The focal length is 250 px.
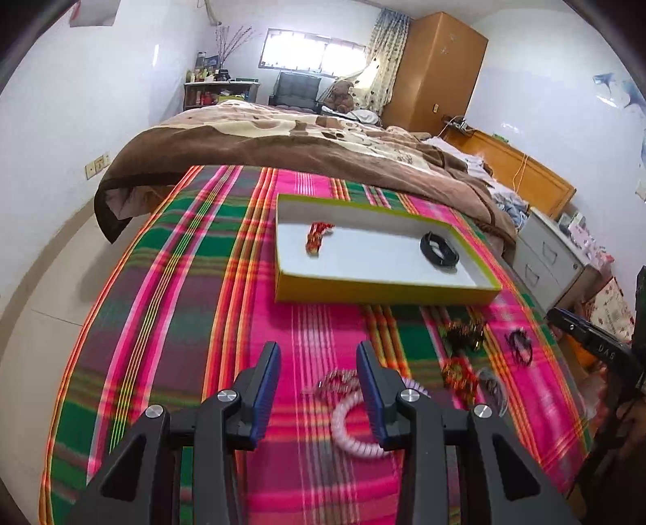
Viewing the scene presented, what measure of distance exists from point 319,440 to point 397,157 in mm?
1213

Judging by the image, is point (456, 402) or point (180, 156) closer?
point (456, 402)

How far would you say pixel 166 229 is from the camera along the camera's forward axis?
0.807ft

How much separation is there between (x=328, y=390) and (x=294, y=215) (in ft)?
0.728

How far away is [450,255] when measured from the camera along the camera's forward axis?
332mm

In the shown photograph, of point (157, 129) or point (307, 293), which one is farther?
point (157, 129)

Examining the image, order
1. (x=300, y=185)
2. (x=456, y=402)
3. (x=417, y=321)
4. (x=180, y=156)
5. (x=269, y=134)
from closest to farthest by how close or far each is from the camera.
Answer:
(x=456, y=402)
(x=417, y=321)
(x=300, y=185)
(x=180, y=156)
(x=269, y=134)

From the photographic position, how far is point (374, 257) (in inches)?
11.61

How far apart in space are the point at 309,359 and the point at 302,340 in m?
0.017

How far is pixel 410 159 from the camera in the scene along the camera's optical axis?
1.153 m

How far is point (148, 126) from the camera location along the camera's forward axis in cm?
144.0

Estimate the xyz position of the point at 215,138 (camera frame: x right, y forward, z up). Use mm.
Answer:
(-349, 698, 415)

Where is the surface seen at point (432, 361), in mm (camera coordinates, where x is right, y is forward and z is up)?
(100, 198, -88)

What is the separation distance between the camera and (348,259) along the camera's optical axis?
28.0 centimetres

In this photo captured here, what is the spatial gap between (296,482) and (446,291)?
0.724 ft

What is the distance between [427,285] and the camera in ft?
0.737

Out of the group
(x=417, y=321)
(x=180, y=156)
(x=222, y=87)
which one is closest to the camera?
(x=417, y=321)

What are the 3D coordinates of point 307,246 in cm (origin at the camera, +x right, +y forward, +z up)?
(-1.7, 27.3, 1.7)

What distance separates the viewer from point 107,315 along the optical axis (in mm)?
148

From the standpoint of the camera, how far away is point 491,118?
5.022 ft

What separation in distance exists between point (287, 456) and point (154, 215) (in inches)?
12.18

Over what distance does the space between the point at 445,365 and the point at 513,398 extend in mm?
101

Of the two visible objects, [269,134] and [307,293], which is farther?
[269,134]
